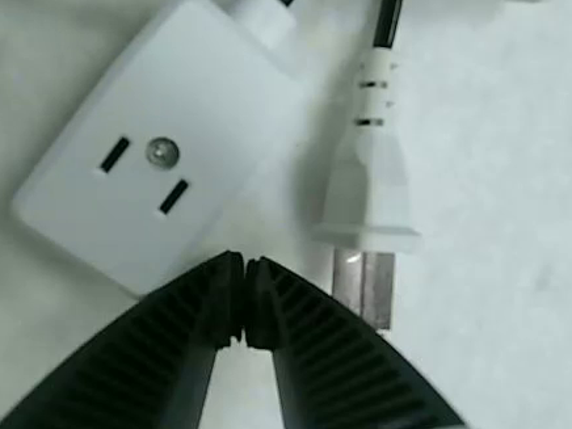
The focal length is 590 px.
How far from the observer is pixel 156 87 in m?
0.098

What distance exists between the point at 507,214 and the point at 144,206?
8.0 cm

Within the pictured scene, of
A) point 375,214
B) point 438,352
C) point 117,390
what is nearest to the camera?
point 117,390

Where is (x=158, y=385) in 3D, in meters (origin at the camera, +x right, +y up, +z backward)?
(-0.019, -0.026, -0.090)

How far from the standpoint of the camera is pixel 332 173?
12.3cm

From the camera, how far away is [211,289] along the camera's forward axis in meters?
0.113

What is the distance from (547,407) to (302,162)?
8.5cm

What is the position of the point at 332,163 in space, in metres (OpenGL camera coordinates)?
(0.010, 0.011, -0.123)

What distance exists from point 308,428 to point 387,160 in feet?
0.186

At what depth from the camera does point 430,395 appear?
0.291 ft

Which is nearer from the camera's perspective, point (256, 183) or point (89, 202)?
point (89, 202)

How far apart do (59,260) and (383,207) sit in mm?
68

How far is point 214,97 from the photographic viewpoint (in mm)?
99

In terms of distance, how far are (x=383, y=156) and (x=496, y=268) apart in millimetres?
40

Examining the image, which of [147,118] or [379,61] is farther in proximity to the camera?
[379,61]

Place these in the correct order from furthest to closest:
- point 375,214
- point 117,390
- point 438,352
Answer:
point 438,352, point 375,214, point 117,390

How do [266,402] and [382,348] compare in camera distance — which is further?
[266,402]

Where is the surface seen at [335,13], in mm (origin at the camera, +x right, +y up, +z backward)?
(10, 41, -119)

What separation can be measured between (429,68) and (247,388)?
8.1 cm

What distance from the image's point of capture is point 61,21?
113 mm

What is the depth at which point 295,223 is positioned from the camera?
0.128 m

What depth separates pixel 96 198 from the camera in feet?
0.330

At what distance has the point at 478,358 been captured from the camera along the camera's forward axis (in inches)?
5.52
